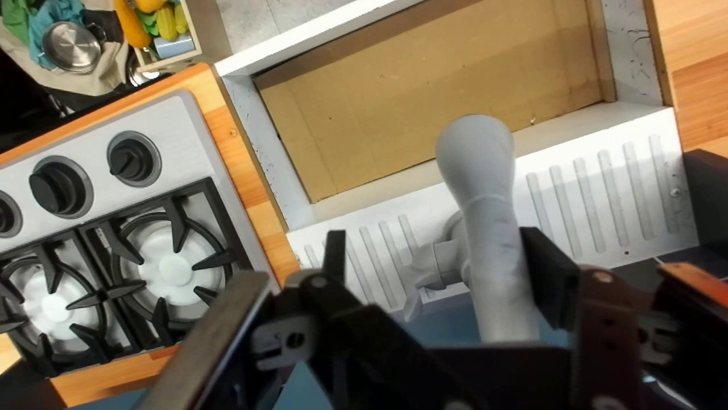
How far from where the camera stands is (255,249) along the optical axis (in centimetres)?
37.7

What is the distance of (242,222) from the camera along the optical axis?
0.37 metres

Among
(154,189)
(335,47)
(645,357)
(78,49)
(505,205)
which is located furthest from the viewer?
(78,49)

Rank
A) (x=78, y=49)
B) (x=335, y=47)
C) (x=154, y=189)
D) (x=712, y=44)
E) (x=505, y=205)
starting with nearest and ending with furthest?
(x=505, y=205) → (x=712, y=44) → (x=154, y=189) → (x=335, y=47) → (x=78, y=49)

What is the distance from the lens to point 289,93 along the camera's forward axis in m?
0.43

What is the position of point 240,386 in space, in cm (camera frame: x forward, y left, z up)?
(9.3, 2.7, -4.0)

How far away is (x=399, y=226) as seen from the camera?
1.200ft

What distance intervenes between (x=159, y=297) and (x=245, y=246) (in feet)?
0.32

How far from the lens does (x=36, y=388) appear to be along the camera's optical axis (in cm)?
43.5

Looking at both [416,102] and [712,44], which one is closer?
[712,44]

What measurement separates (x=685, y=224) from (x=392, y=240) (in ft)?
0.77

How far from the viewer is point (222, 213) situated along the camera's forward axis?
359 millimetres

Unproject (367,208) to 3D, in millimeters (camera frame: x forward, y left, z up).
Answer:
(365, -4, -3)

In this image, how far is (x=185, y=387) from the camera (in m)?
0.08

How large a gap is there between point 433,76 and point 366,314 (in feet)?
1.17

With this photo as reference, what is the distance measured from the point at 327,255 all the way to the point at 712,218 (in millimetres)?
321

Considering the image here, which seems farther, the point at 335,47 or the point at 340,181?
the point at 340,181

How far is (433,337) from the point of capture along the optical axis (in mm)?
294

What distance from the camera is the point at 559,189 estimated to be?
0.34 meters

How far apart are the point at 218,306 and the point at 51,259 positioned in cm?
37.2

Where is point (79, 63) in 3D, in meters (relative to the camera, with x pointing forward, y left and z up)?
(0.859, 0.584, 0.291)

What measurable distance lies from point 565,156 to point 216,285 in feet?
1.03
